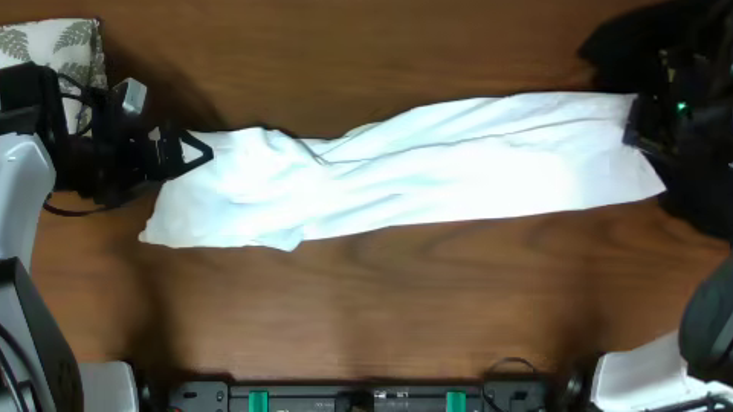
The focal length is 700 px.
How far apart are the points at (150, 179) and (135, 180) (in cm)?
1.8
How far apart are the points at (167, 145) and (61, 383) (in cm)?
32.0
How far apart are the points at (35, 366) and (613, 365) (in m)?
0.520
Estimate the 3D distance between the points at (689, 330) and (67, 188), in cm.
56.8
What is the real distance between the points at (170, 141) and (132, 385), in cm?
24.9
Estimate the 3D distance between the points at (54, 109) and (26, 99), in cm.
3.2
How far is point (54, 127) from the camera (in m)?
0.636
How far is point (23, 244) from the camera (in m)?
0.519
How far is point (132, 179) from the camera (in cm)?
74.8
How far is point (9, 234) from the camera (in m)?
0.497
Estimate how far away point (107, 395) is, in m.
0.629
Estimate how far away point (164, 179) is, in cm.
74.4
